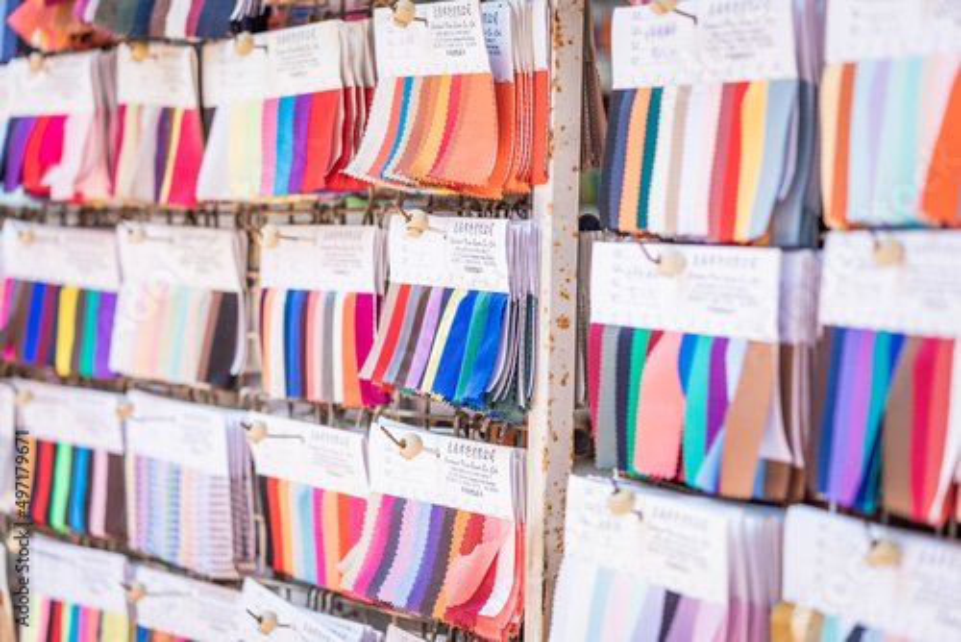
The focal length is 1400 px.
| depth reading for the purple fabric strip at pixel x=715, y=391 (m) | 0.915 |
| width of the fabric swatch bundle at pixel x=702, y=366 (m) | 0.153 |
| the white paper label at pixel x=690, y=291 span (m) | 0.125 |
